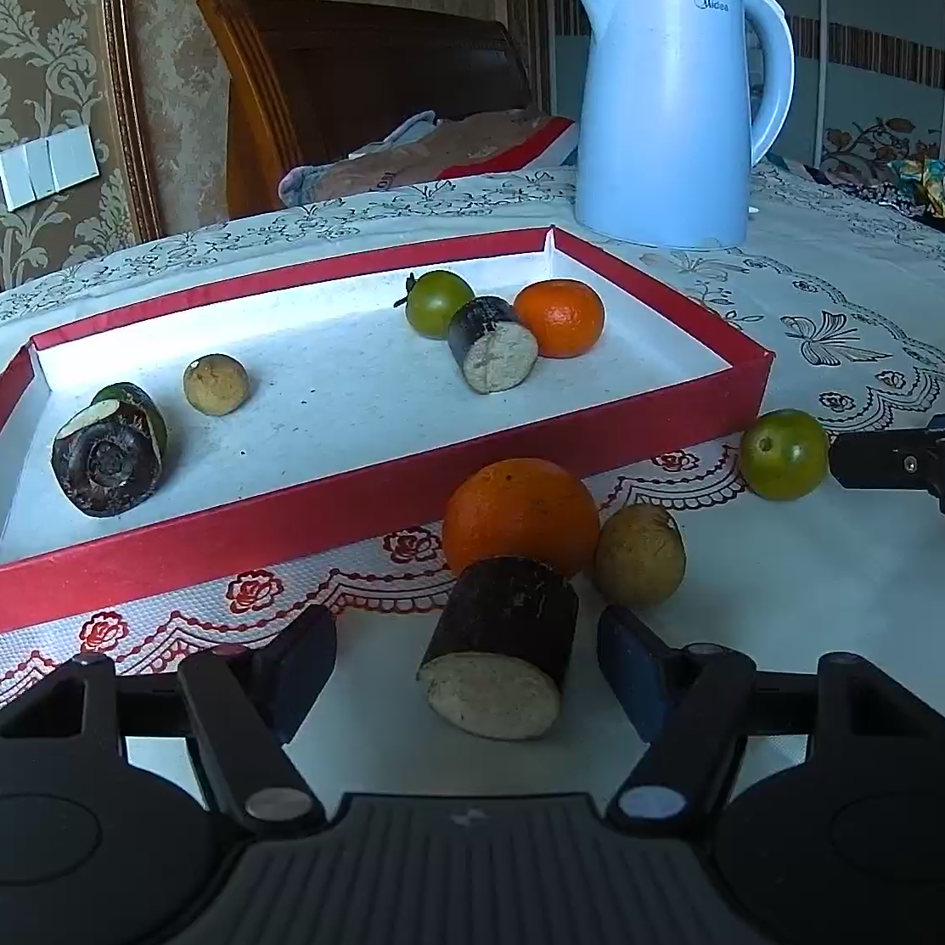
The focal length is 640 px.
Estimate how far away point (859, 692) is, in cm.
7.8
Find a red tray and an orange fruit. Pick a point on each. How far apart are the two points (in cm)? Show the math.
Red tray: at (339, 486), depth ≈ 18.0 cm
Orange fruit: at (517, 512), depth ≈ 16.1 cm
Offset in the image plane ≈ 5.0 cm
Depth offset = 18.0 - 16.1 = 1.9 cm
Total distance = sqrt(offset in the image plane^2 + depth offset^2) = sqrt(5.0^2 + 1.9^2) = 5.3 cm
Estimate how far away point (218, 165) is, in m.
1.10
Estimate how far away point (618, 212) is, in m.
0.46
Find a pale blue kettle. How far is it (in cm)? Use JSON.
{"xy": [670, 104], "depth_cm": 40.1}
